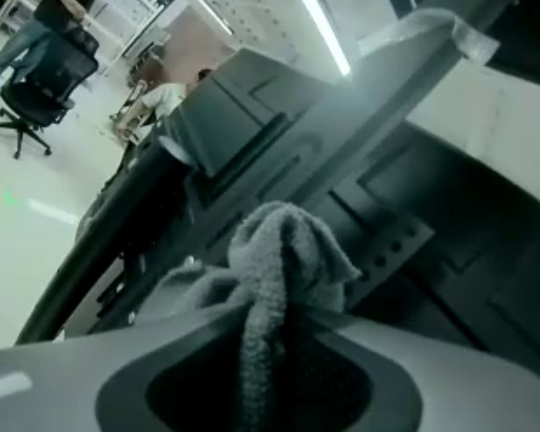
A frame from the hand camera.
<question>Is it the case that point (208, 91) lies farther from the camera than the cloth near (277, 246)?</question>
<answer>yes</answer>
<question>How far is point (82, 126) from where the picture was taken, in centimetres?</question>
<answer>approximately 292.2 centimetres</answer>
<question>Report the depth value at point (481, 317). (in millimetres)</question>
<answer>approximately 159 millimetres</answer>
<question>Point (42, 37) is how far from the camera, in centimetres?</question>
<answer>approximately 159.2 centimetres</answer>
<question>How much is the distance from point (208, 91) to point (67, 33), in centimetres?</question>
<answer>approximately 245.0 centimetres</answer>
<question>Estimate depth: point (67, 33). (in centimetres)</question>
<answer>approximately 168.9 centimetres</answer>
